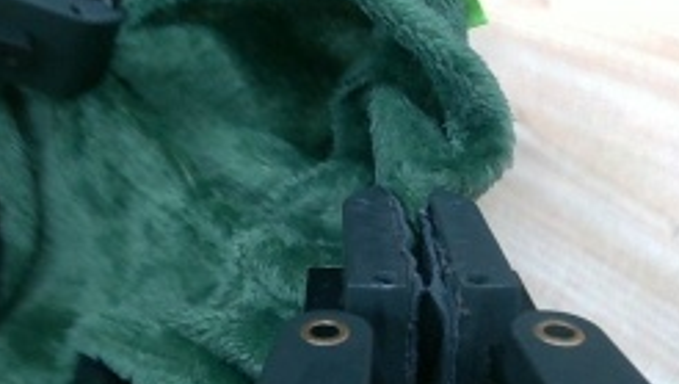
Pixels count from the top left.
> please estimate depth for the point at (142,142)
The point at (142,142) sits about 16 centimetres away.
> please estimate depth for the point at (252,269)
The point at (252,269) sits about 13 centimetres away.
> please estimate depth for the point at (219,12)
The point at (219,12) sits about 15 centimetres away.
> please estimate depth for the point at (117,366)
The point at (117,366) sits about 13 centimetres away.
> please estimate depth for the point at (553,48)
The point at (553,48) sits about 20 centimetres away.
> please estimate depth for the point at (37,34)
The point at (37,34) sits about 12 centimetres away.
